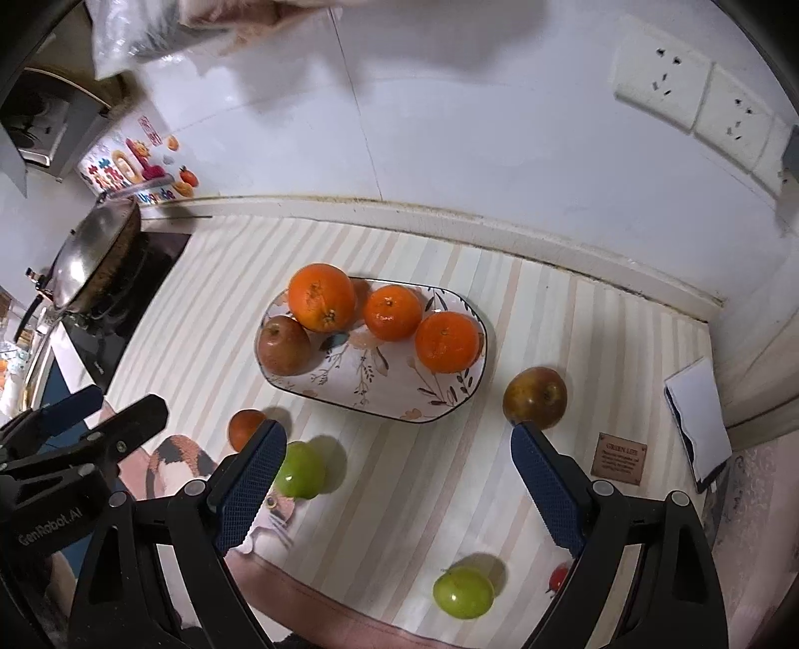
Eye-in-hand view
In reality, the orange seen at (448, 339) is 63mm wide.
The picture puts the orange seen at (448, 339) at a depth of 288mm.
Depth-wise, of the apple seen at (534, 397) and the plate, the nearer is the apple.
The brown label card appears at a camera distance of 257mm.
